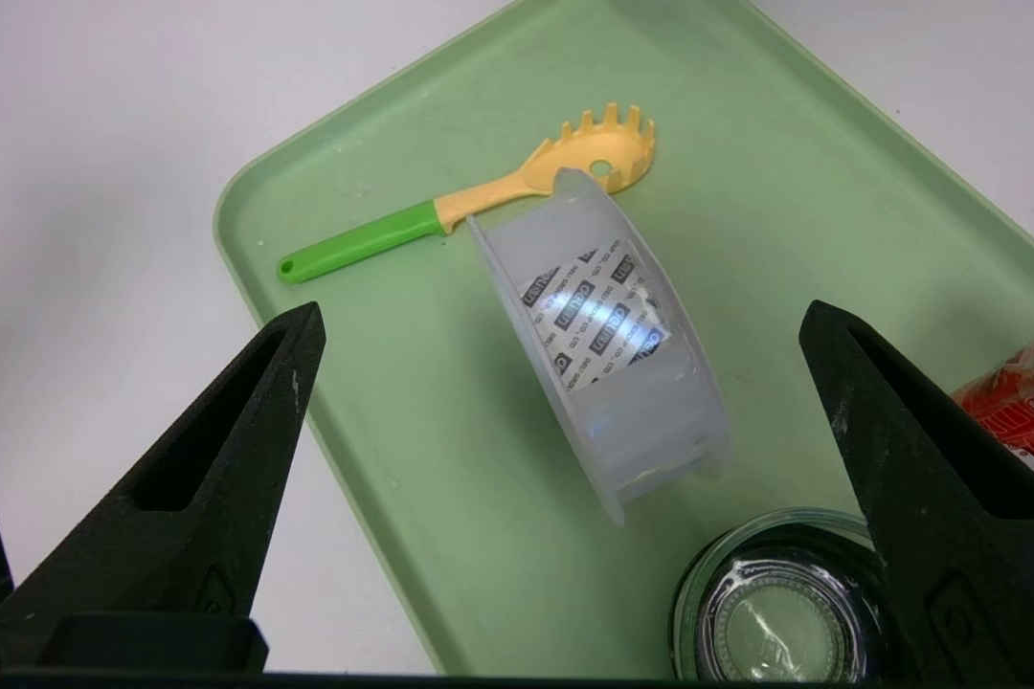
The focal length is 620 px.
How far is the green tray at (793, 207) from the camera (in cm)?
26.2
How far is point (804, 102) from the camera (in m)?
0.28
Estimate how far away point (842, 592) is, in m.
0.20
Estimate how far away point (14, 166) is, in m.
0.34
